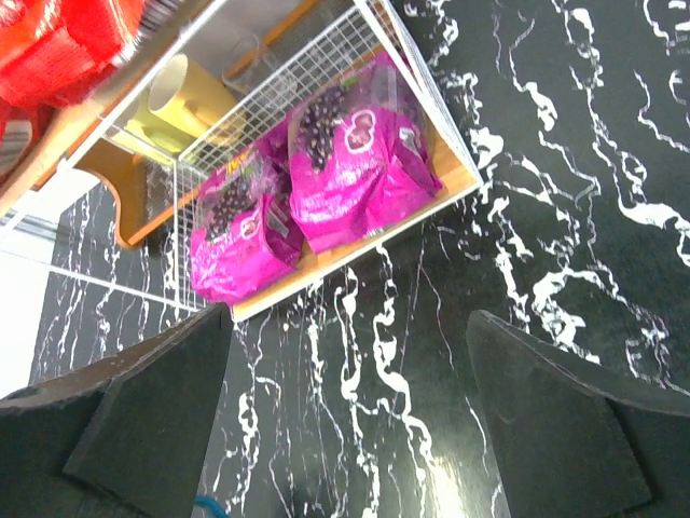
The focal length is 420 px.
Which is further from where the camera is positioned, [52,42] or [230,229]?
[230,229]

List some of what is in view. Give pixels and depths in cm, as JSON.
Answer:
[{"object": "purple candy bags", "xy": [367, 162], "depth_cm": 33.6}]

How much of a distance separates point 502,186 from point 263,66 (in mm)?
327

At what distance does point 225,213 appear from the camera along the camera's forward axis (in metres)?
0.425

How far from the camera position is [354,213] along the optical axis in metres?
0.353

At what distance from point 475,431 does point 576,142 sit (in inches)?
9.09

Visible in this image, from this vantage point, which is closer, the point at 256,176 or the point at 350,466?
the point at 350,466

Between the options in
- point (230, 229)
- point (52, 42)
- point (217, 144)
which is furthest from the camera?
point (217, 144)

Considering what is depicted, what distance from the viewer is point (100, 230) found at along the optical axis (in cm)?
75.5

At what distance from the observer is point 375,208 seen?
35.1 centimetres

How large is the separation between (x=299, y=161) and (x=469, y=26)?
22.7 centimetres

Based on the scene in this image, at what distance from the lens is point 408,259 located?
1.238 ft

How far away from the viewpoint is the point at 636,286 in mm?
273

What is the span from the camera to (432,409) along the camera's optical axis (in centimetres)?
32.4

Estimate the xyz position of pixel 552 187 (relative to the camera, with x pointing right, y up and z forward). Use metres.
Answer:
(0.157, 0.059, 0.324)

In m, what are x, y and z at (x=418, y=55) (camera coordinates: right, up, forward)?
(0.068, 0.202, 0.408)

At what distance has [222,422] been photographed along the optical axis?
444mm

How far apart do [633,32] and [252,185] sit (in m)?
0.345
